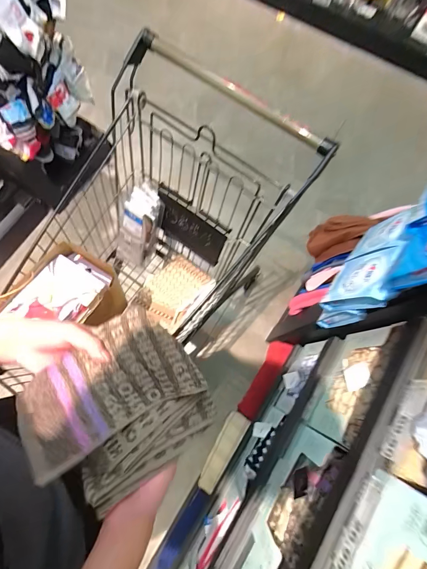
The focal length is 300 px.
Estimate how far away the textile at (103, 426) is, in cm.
37.7
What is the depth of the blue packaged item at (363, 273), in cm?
44.6
